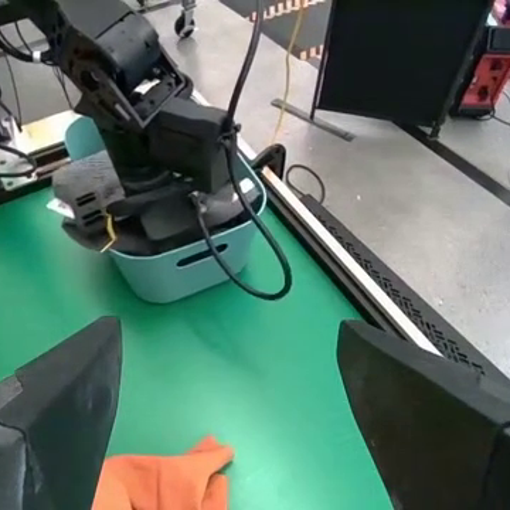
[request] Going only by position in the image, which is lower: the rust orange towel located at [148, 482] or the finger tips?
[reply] the rust orange towel located at [148, 482]
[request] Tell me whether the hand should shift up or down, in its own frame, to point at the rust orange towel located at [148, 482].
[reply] down
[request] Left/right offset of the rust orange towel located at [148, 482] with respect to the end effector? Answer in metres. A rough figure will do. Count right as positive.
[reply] -0.05
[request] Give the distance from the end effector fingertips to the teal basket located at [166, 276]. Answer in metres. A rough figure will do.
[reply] 0.42
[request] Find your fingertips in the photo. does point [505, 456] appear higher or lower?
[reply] lower
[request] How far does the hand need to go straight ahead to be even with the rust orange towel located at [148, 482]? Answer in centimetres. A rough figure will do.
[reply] 21
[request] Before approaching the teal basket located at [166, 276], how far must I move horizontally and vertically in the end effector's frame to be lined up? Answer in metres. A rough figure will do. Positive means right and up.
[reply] -0.04, -0.15
